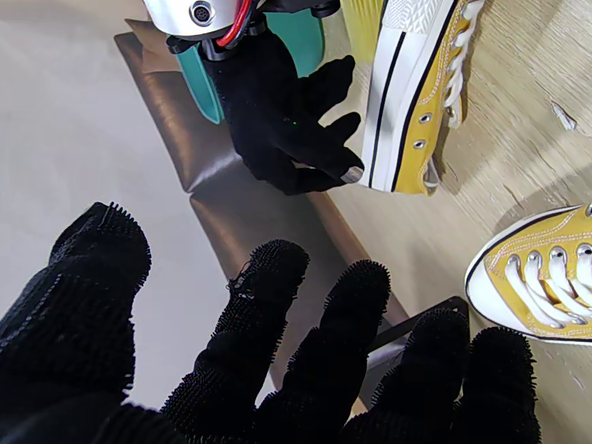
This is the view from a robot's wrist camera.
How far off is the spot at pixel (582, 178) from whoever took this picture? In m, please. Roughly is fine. 0.23
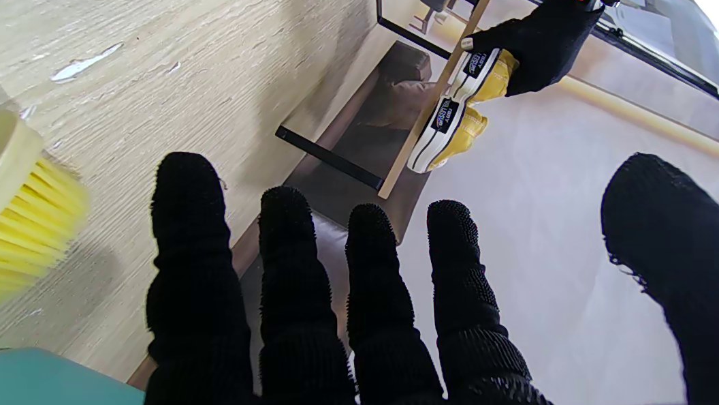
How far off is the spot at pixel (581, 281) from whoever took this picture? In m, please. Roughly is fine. 0.63
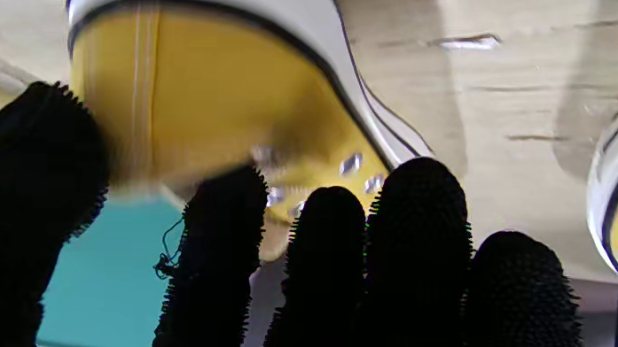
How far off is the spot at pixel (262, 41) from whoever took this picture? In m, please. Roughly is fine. 0.10
